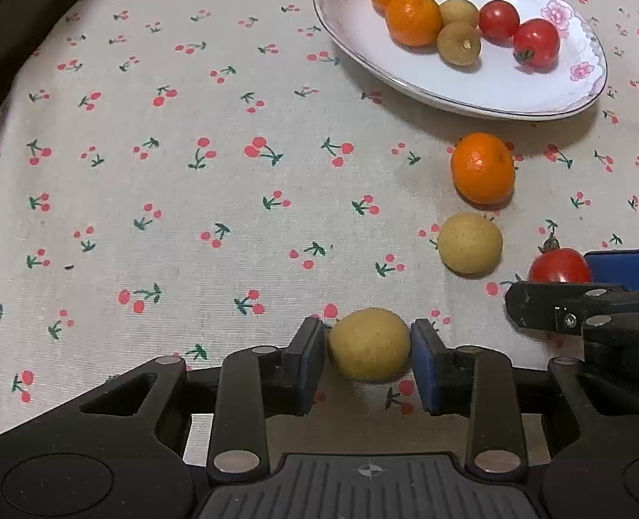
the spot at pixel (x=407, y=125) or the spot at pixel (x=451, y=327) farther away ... spot at pixel (x=407, y=125)
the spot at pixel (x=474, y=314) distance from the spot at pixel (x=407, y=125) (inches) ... 4
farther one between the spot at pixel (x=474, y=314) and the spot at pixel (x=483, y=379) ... spot at pixel (x=474, y=314)
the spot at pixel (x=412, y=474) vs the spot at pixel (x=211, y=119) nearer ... spot at pixel (x=412, y=474)
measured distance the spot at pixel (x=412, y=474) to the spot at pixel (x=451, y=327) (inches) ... 5
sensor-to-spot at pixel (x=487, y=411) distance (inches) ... 3
